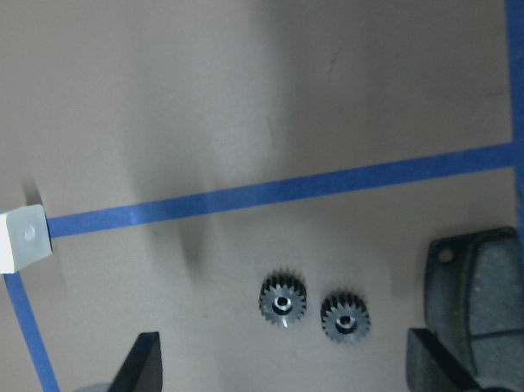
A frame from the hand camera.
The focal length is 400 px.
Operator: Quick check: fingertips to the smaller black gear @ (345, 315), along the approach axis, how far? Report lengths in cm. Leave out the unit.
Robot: 3.9
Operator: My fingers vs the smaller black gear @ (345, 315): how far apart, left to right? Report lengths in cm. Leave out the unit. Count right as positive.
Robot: 3.5
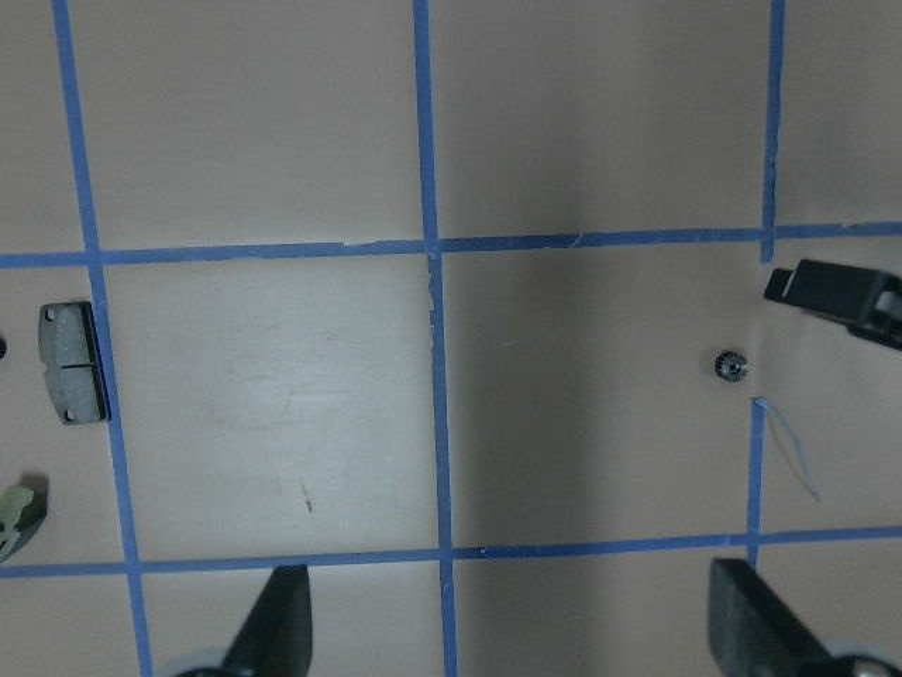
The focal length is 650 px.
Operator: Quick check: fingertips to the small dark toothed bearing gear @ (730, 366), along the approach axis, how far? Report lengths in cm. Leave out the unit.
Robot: 32.7
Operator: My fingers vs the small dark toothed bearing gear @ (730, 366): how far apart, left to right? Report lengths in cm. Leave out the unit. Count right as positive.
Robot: 18.9
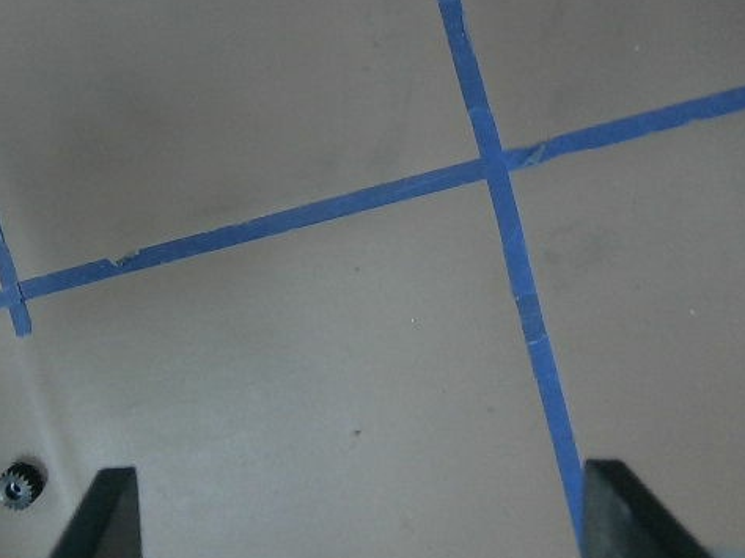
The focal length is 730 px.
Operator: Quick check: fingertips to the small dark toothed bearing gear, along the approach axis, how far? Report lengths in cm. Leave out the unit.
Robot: 21.0
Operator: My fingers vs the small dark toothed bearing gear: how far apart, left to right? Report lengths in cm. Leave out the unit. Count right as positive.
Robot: -15.9
